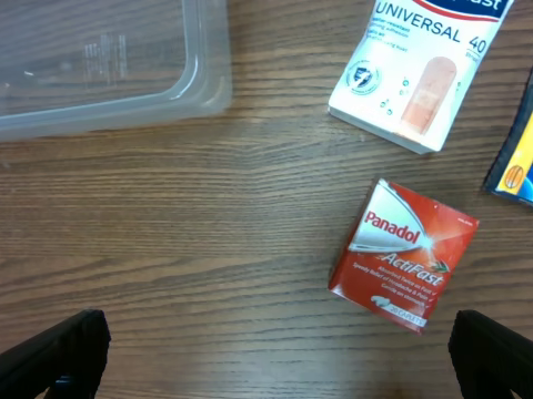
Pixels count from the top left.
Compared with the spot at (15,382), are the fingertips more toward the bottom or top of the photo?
Top.
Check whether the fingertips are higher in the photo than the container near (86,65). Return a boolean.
False.
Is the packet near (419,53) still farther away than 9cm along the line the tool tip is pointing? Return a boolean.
True
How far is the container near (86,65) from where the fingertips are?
Approximately 31.0cm.
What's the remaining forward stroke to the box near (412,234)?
Approximately 13.7cm.
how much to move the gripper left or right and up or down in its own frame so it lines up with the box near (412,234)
Right by 9.1cm, down by 5.1cm.
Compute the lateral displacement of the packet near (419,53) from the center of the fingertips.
Right by 8.8cm.
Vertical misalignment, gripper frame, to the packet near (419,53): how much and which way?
Up by 6.1cm.
